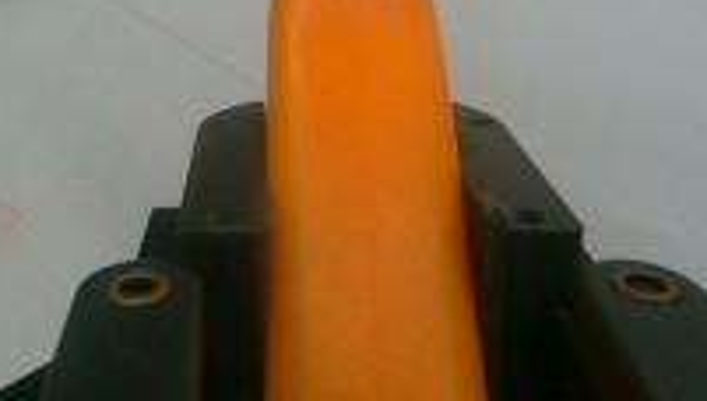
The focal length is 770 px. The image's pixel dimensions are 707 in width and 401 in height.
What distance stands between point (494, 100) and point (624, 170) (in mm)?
44

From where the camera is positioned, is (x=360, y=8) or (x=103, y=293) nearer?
(x=103, y=293)

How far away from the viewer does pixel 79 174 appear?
0.250 meters

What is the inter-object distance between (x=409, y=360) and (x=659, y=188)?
0.160 metres

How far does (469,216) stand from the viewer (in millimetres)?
86

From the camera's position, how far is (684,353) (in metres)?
0.066

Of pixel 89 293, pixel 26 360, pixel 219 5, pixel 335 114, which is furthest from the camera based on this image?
pixel 219 5

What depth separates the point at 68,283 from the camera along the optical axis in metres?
0.225

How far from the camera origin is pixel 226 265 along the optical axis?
7.7 cm

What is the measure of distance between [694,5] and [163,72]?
7.12 inches

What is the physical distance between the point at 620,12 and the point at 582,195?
2.99 inches

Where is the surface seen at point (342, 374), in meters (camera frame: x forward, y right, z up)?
(0.076, -0.001, -0.017)

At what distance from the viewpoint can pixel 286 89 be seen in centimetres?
9.3

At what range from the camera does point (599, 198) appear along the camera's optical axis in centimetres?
21.7

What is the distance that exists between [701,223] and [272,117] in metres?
0.153

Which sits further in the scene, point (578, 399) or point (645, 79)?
point (645, 79)

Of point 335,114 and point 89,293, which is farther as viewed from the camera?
point 335,114

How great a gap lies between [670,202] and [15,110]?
0.221 m

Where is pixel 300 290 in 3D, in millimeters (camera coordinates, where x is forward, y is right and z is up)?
(80, -6, -9)

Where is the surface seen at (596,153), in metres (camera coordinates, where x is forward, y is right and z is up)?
(0.226, 0.069, 0.014)

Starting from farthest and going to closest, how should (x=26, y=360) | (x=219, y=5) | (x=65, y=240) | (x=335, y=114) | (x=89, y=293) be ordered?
(x=219, y=5) > (x=65, y=240) > (x=26, y=360) > (x=335, y=114) > (x=89, y=293)

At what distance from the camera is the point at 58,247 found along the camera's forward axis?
23.3cm

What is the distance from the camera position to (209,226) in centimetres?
7.6
